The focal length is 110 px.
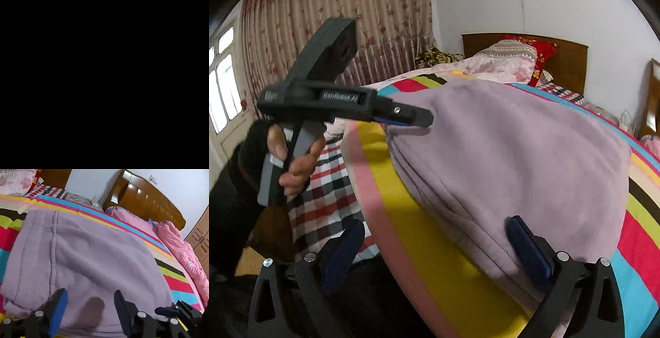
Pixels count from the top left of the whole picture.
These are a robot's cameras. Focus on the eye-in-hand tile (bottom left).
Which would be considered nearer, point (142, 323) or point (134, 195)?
point (142, 323)

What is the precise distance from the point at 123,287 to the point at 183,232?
3084 millimetres

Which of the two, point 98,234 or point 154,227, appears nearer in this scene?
point 98,234

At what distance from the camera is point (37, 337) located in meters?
0.043

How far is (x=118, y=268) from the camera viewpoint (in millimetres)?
168

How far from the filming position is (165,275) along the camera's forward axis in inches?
14.88

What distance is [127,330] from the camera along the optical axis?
0.220 feet

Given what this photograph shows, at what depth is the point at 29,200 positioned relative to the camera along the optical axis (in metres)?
0.316

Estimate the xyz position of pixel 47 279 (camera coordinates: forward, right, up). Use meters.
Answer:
(0.103, -0.056, -0.025)

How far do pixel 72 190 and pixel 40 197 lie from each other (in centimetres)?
120.6

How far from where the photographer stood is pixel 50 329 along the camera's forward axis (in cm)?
5.5

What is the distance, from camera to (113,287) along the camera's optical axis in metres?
0.137

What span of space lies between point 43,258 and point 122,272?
0.361 feet

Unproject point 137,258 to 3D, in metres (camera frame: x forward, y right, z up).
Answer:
(0.230, 0.069, -0.008)

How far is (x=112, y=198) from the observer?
1466 millimetres

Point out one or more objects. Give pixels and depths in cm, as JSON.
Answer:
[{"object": "lilac pants", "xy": [88, 261], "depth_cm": 13.8}, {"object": "wooden headboard", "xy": [144, 199], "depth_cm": 153.2}, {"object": "pink duvet", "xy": [183, 254], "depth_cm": 106.0}]

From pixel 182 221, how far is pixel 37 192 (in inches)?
102.99

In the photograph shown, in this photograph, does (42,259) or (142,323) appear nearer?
(142,323)
